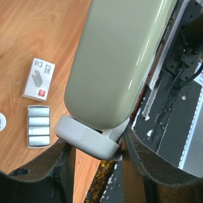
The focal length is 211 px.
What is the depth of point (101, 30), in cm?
9.3
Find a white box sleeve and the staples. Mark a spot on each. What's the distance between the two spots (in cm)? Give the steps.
White box sleeve: pixel (38, 79), depth ≈ 28.6 cm
Staples: pixel (38, 125), depth ≈ 28.1 cm
Offset across the image ≈ 6.2 cm
Depth offset = 28.6 - 28.1 = 0.5 cm
Distance = √(offset across the image² + depth offset²) = √(6.2² + 0.5²) = 6.2 cm
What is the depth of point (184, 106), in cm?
41.0
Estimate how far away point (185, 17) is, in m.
0.446
